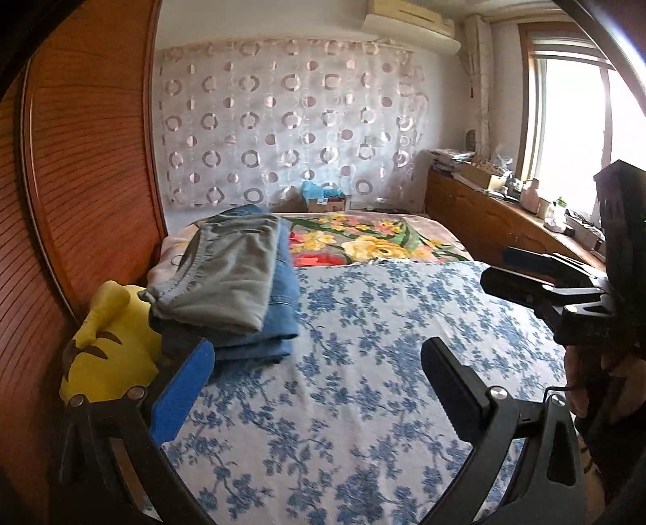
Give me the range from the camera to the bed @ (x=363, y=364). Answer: It's 29.6 cm away.
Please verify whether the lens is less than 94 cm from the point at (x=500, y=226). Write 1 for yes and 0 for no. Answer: 0
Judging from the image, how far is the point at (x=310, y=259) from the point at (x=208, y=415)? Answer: Just about 82.4 cm.
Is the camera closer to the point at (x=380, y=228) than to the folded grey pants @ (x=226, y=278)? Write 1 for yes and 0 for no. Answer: 0
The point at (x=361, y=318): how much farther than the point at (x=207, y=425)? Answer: The point at (x=361, y=318) is farther by 15.5 cm.
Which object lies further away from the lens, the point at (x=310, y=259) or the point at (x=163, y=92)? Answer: The point at (x=163, y=92).
